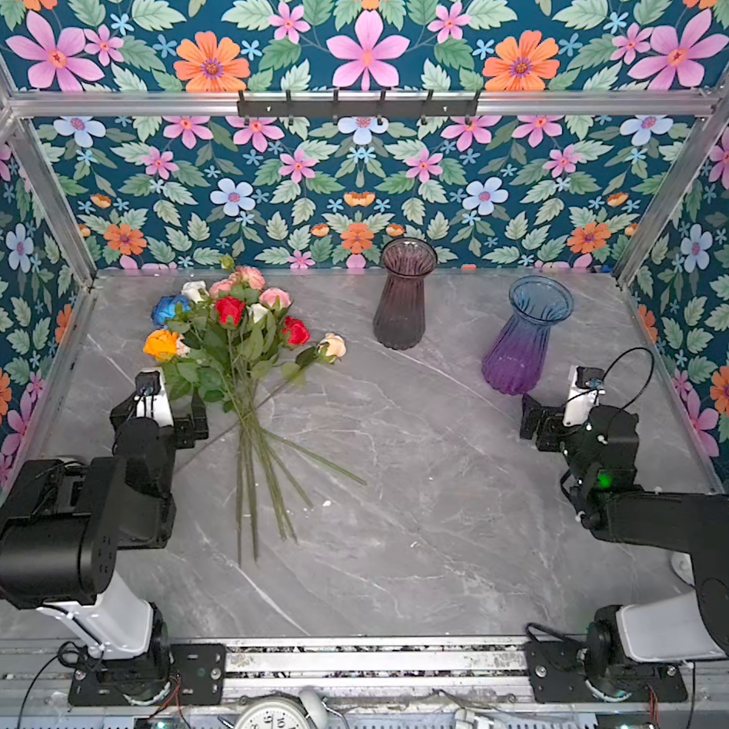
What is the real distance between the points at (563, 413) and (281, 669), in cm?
53.3
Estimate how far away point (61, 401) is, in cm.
104.6
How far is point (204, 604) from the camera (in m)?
0.813
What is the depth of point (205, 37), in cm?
87.5
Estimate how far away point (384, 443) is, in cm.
97.4
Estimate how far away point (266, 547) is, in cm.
86.2
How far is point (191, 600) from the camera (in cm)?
81.6
